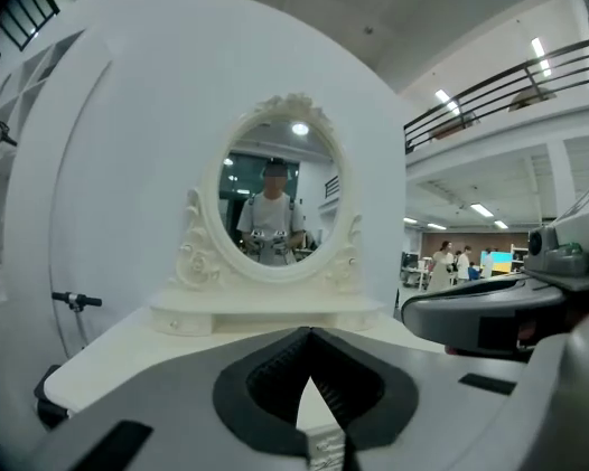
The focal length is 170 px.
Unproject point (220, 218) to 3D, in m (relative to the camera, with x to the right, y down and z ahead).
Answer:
(-0.240, -0.055, 0.529)

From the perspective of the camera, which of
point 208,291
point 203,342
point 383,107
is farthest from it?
point 383,107

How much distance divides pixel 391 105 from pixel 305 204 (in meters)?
0.833

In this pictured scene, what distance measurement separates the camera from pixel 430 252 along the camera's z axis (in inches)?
160.87

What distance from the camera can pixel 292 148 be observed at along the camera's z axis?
24.16 inches

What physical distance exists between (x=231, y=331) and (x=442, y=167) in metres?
3.093

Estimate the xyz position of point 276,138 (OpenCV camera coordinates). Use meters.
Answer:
(-0.073, -0.365, 0.593)

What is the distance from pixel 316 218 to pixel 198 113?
60.2cm

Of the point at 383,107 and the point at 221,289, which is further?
the point at 383,107

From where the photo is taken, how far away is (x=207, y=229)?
0.508 metres

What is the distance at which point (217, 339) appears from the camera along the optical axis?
0.401 meters

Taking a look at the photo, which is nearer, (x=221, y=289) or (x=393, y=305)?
(x=221, y=289)

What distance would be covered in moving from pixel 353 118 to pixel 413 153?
8.553ft

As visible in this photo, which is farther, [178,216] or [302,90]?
[302,90]

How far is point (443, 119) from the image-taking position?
195.6 cm

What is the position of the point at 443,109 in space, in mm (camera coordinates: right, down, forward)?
(2449, -2201, 1865)

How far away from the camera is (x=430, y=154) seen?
80.99 inches

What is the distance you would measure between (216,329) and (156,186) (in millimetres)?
513

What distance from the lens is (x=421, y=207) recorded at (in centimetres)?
369.1

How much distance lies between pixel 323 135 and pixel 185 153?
509 mm

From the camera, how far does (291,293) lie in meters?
0.564

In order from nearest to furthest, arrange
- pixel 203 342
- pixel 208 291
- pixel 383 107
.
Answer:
pixel 203 342 < pixel 208 291 < pixel 383 107

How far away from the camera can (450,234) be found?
13.041 ft
